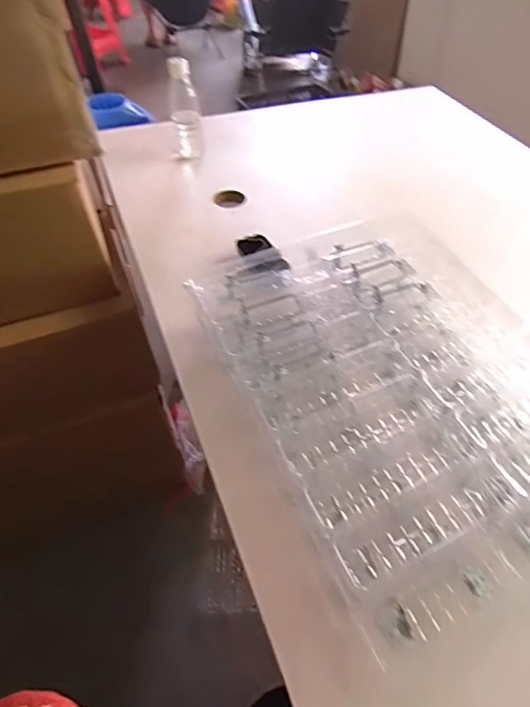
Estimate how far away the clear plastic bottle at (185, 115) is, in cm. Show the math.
Opposite edges: (176, 56), (191, 161)
Physical size ~ 20.9 cm
Apparent size = sqrt((191 - 176)**2 + (161 - 56)**2) = 106 px
Focal length ~ 460 px
Depth = focal length * physical size / apparent size = 460 * 20.9 / 106 = 90.7 cm
